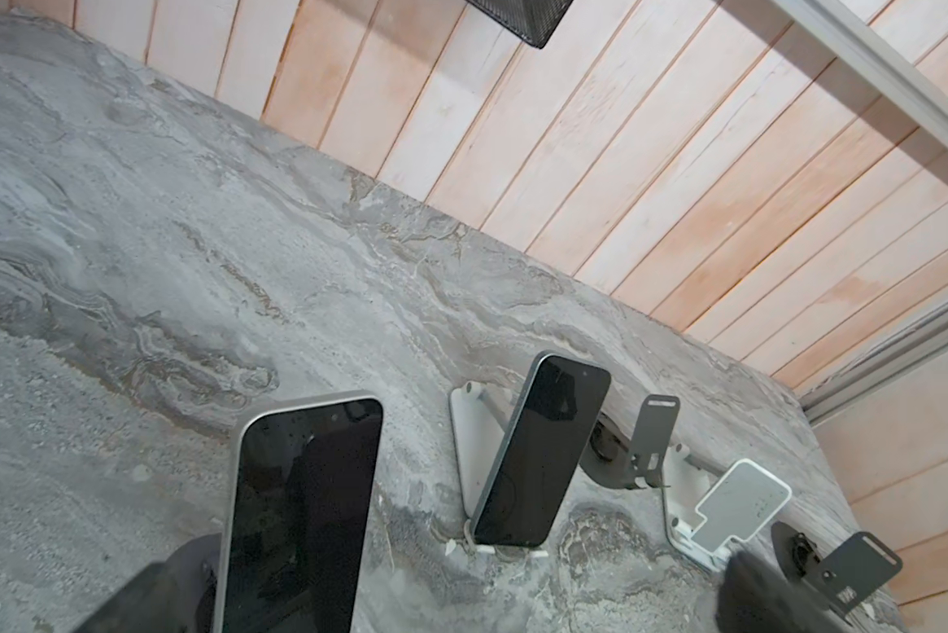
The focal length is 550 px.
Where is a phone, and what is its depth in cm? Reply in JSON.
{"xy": [548, 428], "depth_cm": 40.5}
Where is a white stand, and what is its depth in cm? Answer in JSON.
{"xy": [717, 509], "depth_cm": 51.3}
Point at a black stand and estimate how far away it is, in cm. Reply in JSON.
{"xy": [196, 560], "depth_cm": 32.1}
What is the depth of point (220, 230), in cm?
48.2
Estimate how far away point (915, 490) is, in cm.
74.3
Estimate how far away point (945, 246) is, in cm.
70.4
